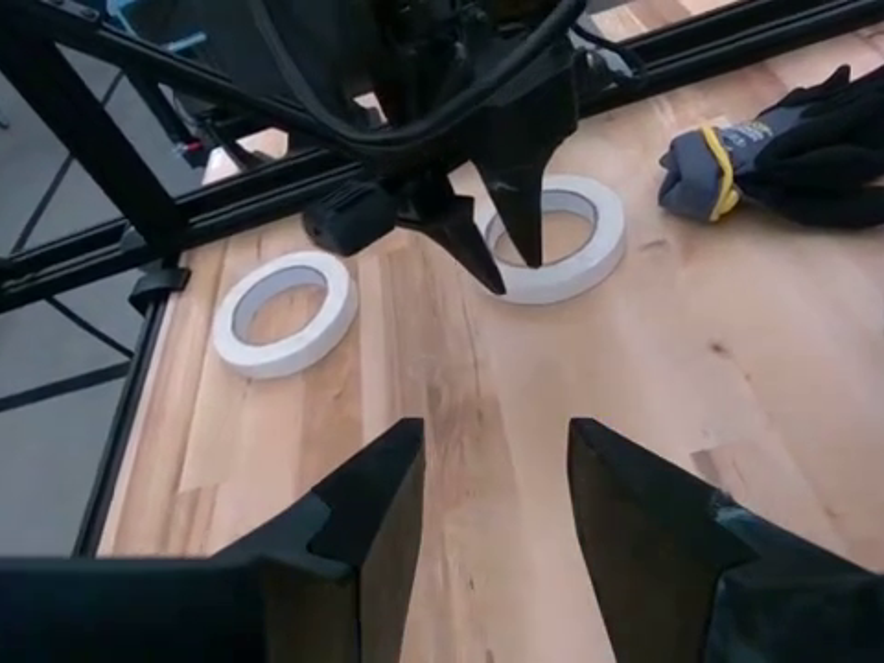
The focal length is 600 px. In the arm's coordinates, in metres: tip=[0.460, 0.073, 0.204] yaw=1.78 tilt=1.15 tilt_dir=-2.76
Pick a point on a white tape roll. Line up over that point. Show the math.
White tape roll: pixel (310, 267)
Spot straight below the gripper: below the picture
Offset right in the picture ≈ -0.182 m
Offset up in the picture ≈ 0.302 m
Picture right, in the arm's axes = (cos(yaw), sin(yaw)) = (cos(1.78), sin(1.78)) = (-0.208, 0.978)
Picture up, in the arm's axes = (-sin(yaw), cos(yaw)) = (-0.978, -0.208)
Move = offset right × picture right + offset up × picture up = -0.182 × (-0.208, 0.978) + 0.302 × (-0.978, -0.208) = (-0.258, -0.241) m
New position = tip + move = (0.460, 0.073) + (-0.258, -0.241) = (0.202, -0.168) m
Distance to move = √((-0.258)² + (-0.241)²) = 0.353 m
Lined up before moving (within 0.02 m)? 0.353 ≥ 0.02, so no
